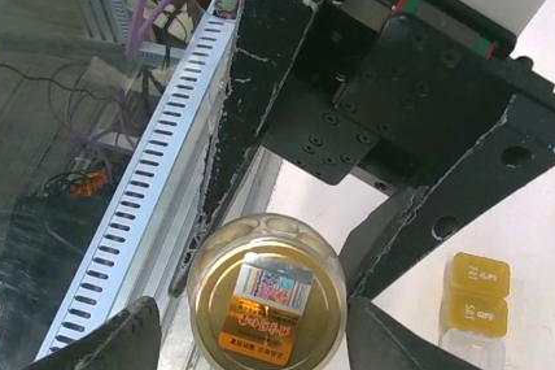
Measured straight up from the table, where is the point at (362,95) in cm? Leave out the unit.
23.4
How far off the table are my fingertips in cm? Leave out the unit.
22.0
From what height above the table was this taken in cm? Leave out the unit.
36.2
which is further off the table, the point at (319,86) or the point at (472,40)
point at (472,40)
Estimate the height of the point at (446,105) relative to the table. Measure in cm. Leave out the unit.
24.2
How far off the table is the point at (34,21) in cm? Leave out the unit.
0.0
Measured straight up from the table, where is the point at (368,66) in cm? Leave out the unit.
24.7
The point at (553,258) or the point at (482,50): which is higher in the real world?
point at (482,50)
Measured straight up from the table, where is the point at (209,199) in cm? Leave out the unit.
21.1
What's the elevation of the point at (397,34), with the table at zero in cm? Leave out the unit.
26.1
